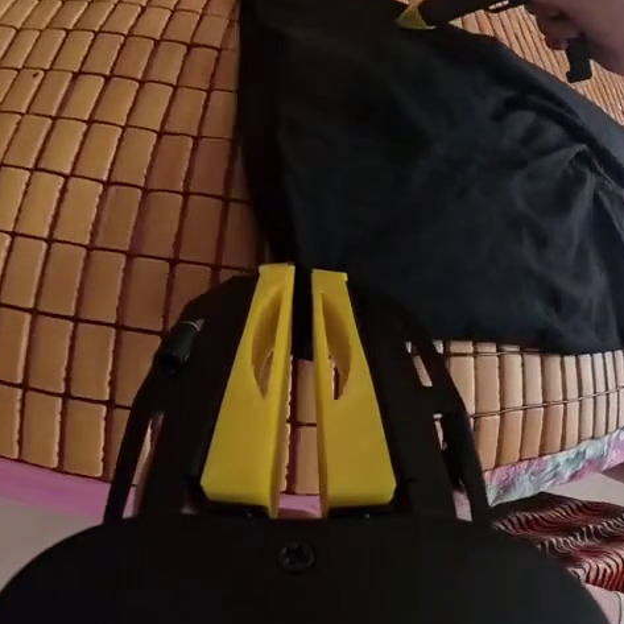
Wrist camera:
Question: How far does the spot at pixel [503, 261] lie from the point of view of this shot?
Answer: 27.8 cm.

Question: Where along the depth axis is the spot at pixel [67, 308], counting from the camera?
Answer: 18.8 cm.

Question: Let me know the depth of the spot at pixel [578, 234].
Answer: 32.0 cm.

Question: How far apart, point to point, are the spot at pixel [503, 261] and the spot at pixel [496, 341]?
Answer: 6.4 cm.

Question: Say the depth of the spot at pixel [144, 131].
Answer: 21.5 cm.

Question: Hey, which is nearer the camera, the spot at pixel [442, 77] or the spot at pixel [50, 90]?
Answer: The spot at pixel [50, 90].

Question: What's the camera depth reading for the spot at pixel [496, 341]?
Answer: 27.5 cm.

